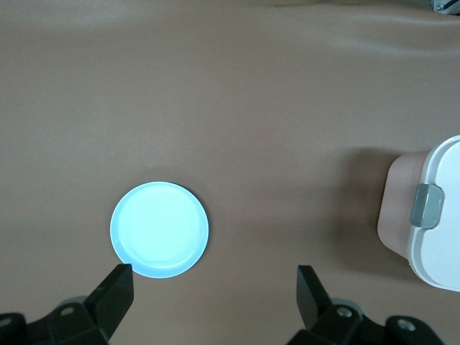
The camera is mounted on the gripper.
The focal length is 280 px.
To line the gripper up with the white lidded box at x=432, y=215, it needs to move 30.5 cm to the right.
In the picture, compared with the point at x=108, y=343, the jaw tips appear higher.
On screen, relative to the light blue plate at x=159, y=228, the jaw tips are lower.
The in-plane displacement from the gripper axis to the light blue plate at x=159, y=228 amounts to 13.2 cm to the left and 7.5 cm down.
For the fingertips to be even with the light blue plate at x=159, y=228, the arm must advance 37.3 cm.
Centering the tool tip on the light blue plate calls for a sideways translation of 13.2 cm to the left.
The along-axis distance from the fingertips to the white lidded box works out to 24.3 cm.
